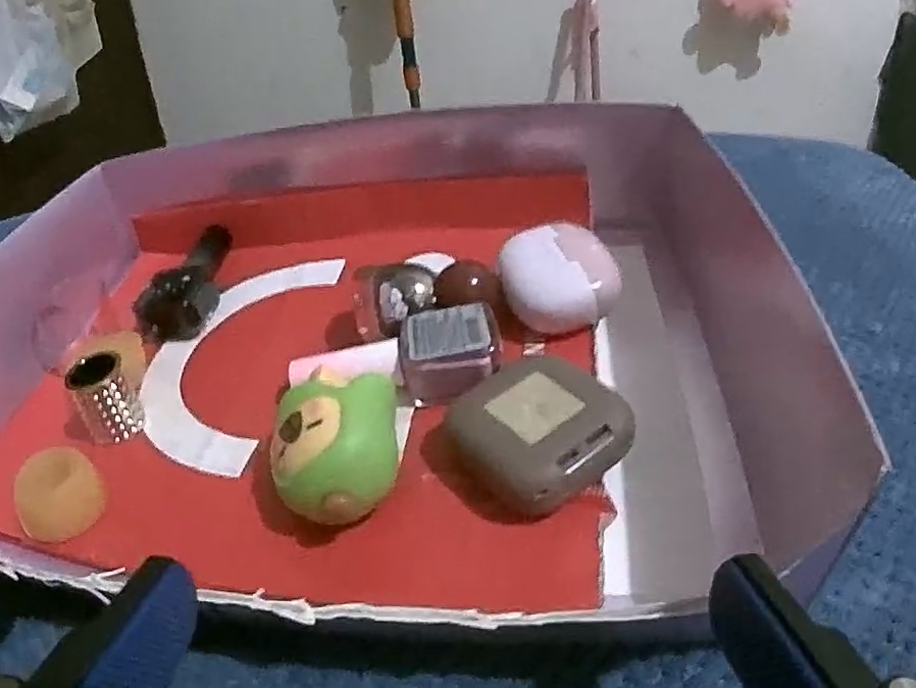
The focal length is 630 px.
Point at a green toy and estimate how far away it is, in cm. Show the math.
Position in the image: (338, 450)
Endpoints: (330, 526), (338, 382)
Apparent span = √((338 − 330)² + (526 − 382)²) = 144 px
Real span ≈ 4.2 cm
Depth = focal length × real span / apparent span = 630 × 4.2 / 144 = 18.4 cm
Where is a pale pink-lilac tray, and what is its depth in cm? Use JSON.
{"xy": [786, 307], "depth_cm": 15.1}
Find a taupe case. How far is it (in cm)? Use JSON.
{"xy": [542, 435], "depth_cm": 17.7}
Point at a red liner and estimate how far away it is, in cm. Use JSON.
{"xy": [450, 552], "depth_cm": 17.4}
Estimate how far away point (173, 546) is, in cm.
18.4
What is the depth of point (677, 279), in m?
0.265
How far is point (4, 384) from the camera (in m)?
0.239
